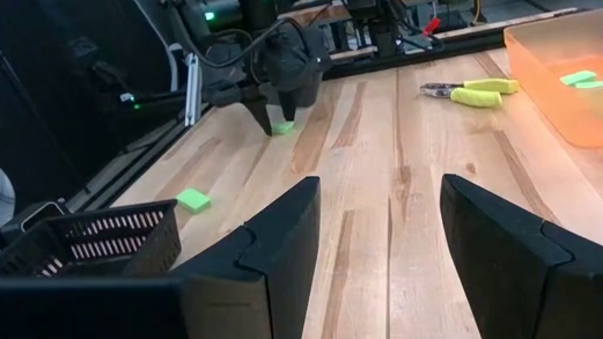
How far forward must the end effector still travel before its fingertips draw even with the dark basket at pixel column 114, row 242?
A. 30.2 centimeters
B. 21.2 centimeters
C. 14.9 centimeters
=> B.
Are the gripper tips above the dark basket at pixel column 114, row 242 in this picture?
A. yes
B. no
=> A.
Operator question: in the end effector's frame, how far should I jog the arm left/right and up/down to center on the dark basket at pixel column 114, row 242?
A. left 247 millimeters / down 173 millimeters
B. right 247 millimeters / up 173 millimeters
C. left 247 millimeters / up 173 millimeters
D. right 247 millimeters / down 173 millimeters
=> A.
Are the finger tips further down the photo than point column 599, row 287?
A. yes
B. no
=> B.
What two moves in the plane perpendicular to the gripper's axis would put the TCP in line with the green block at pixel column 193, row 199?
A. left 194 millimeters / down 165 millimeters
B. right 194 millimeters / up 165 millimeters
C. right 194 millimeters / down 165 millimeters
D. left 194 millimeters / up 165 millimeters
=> A.
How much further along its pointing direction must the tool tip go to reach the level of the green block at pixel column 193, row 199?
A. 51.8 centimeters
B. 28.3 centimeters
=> B.
